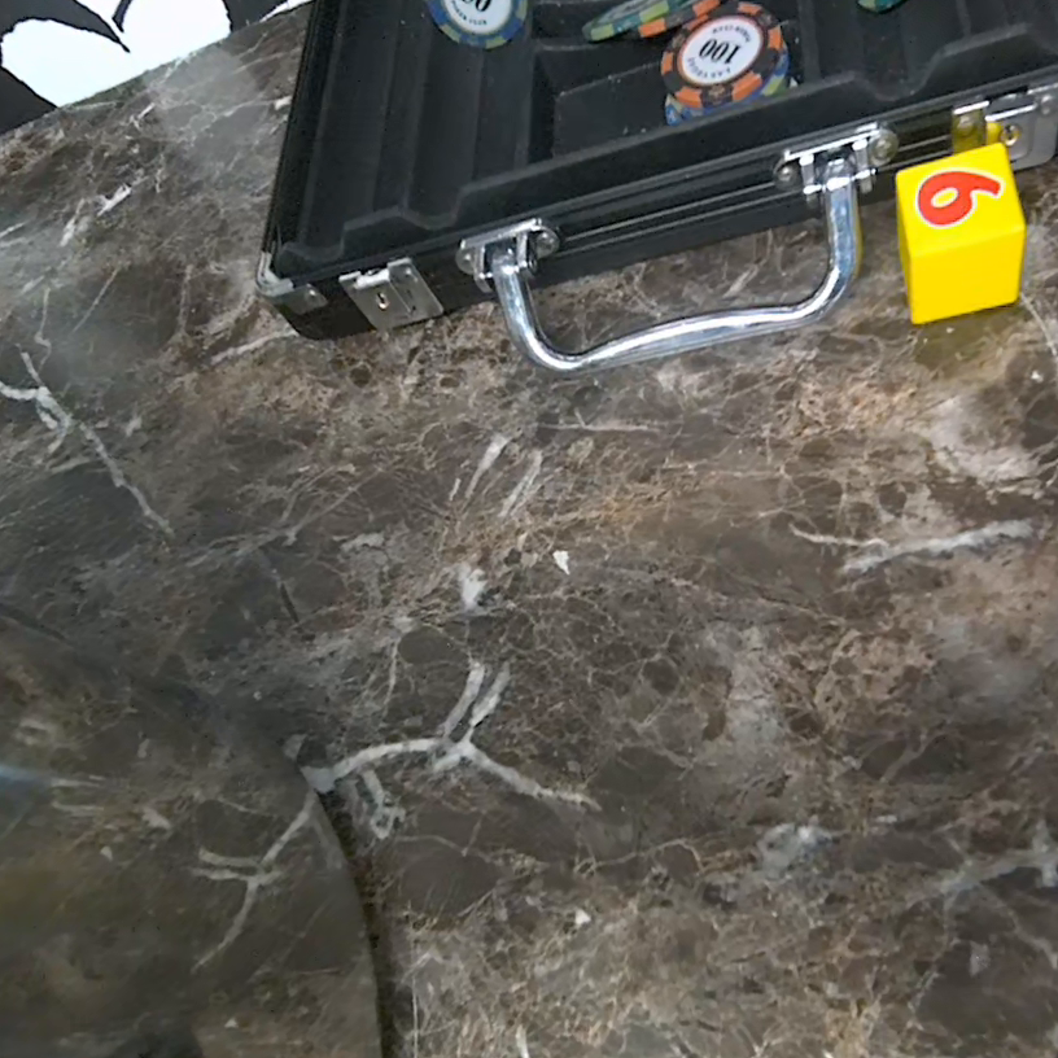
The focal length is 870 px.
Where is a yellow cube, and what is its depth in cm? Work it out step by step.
Position in the image: (960, 210)
Endpoints: (900, 246), (1024, 218)
Size in the image = sqrt((1024 - 900)^2 + (246 - 218)^2) = 127 px
True size: about 3.0 cm
Distance = focal length * true size / size in the image = 870 * 3.0 / 127 = 20.6 cm
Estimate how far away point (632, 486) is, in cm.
25.7
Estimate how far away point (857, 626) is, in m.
0.223
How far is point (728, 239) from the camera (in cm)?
27.3
